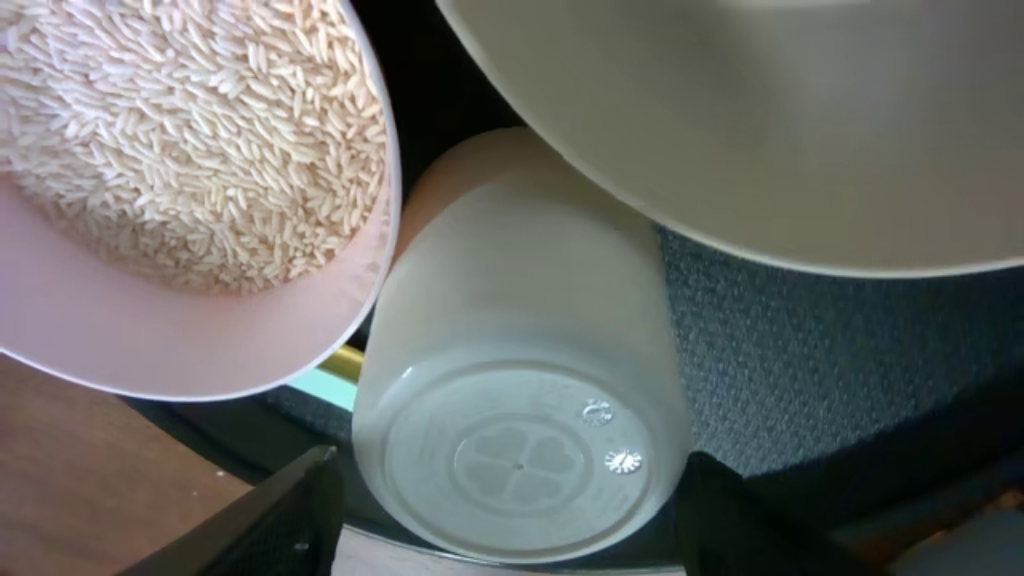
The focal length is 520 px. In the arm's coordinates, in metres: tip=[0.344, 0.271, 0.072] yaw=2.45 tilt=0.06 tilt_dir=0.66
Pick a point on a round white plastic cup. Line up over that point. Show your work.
Round white plastic cup: pixel (512, 320)
Spot straight below the gripper: (506, 477)
Offset right in the picture ~ 0.001 m
Offset up in the picture ~ 0.033 m
Picture right, in the arm's axes = (cos(yaw), sin(yaw)) = (cos(2.45), sin(2.45)) = (-0.770, 0.638)
Picture up, in the arm's axes = (-sin(yaw), cos(yaw)) = (-0.638, -0.770)
Move = offset right * picture right + offset up * picture up = 0.001 * (-0.770, 0.638) + 0.033 * (-0.638, -0.770) = (-0.022, -0.025) m
Target = tip + move = (0.344, 0.271) + (-0.022, -0.025) = (0.322, 0.246) m
Distance to move = sqrt((-0.022)**2 + (-0.025)**2) = 0.033 m
Lined up before moving (within 0.02 m)? 0.033 >= 0.02, so no
